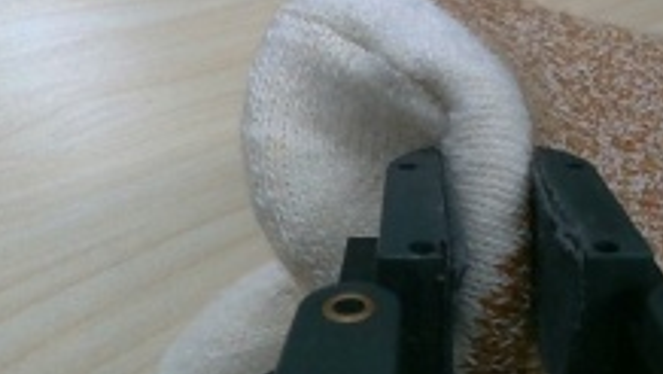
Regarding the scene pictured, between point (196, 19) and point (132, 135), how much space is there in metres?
0.07

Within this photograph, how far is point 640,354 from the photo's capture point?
0.07 meters

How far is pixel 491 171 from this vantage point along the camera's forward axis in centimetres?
9.7

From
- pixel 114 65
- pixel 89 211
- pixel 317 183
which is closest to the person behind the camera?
pixel 317 183

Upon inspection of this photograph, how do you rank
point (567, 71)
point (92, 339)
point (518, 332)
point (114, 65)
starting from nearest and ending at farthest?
point (518, 332)
point (567, 71)
point (92, 339)
point (114, 65)

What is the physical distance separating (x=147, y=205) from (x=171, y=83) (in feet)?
0.20

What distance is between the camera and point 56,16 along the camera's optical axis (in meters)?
0.29

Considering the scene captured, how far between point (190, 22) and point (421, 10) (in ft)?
0.65

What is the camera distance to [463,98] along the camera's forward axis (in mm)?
104

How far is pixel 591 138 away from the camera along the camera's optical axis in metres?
0.13

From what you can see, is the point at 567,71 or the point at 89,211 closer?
the point at 567,71

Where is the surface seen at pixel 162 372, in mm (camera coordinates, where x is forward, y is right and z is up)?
(180, -42, -47)

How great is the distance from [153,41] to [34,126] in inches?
2.38

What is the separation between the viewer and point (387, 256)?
76mm

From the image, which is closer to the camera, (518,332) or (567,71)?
(518,332)

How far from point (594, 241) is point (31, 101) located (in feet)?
0.78

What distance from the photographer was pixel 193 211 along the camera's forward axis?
0.756ft

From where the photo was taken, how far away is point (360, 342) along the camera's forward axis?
0.214 ft

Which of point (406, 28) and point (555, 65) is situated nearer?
point (406, 28)

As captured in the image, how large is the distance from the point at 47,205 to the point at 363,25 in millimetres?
156

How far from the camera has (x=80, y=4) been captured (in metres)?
0.30

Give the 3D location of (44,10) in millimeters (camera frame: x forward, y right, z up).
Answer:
(297, -120, 75)

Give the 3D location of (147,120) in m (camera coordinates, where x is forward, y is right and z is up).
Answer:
(0.257, -0.067, 0.025)
